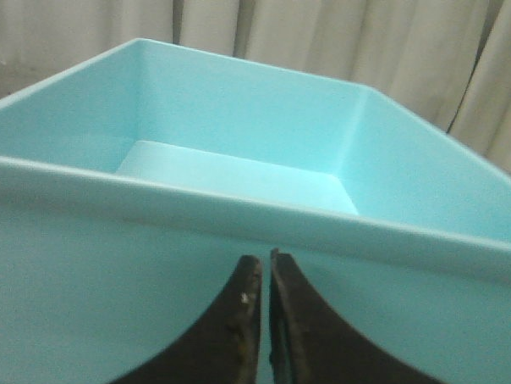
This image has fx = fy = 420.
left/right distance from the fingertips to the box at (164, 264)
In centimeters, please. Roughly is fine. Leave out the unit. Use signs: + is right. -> -3
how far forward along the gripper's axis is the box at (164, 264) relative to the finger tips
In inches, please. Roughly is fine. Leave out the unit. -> 1
